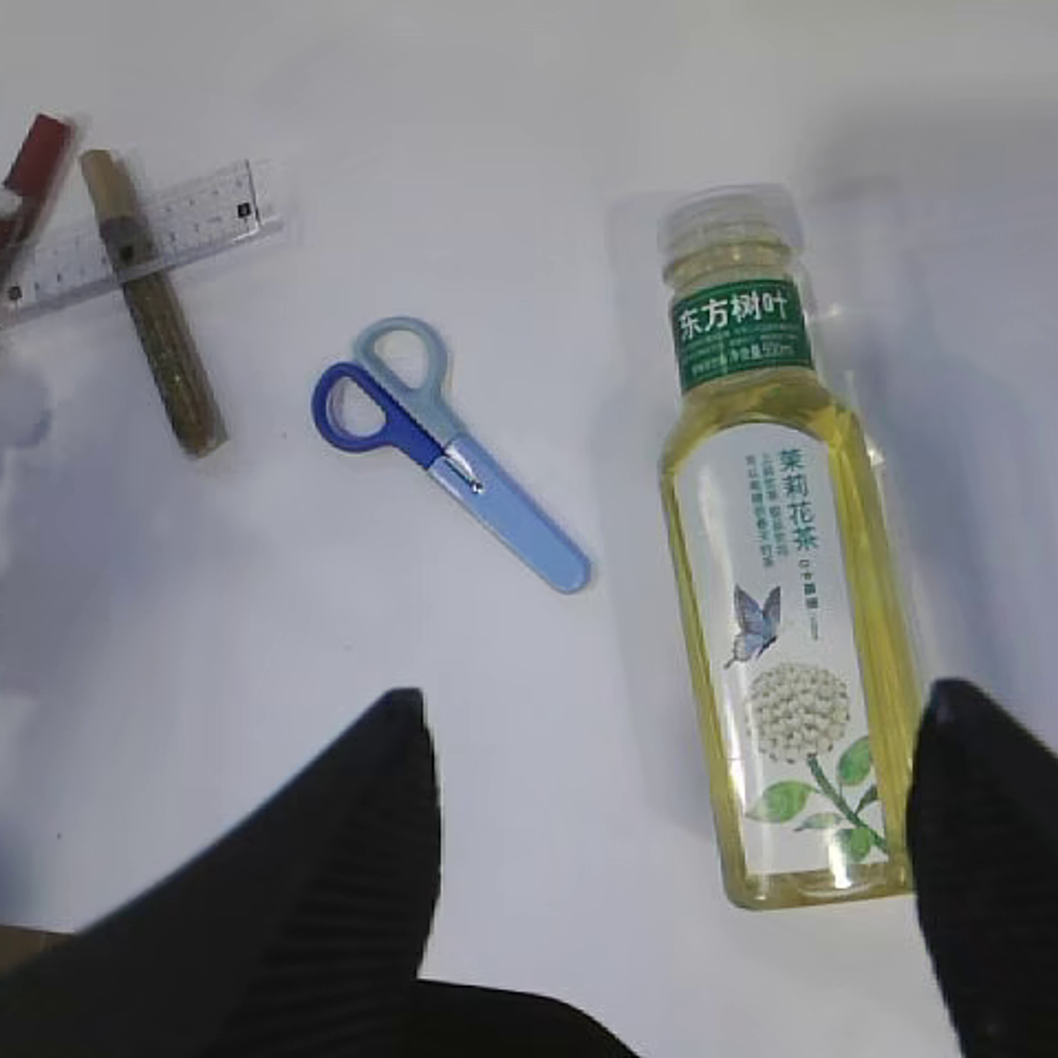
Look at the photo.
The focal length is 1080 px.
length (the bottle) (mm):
203
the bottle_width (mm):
60
